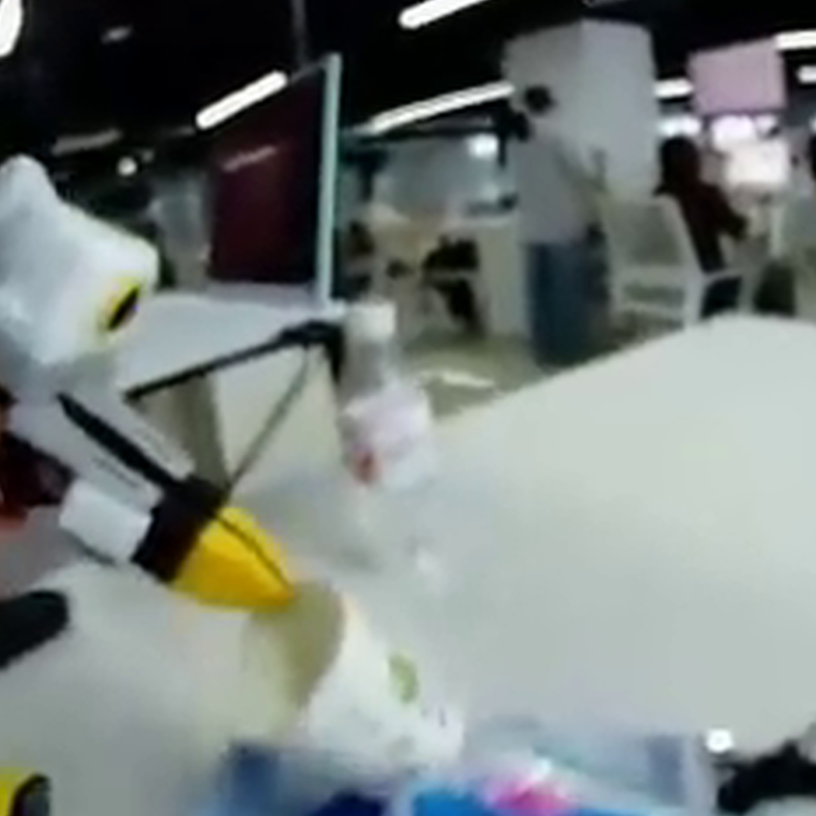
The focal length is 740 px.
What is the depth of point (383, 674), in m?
0.258
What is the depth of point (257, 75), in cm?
467.0
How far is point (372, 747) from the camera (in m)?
0.255
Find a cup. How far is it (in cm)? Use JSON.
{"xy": [337, 695], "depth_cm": 24.0}
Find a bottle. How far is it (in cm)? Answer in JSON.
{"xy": [386, 400], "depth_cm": 46.9}
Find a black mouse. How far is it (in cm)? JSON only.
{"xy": [5, 628], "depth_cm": 44.5}
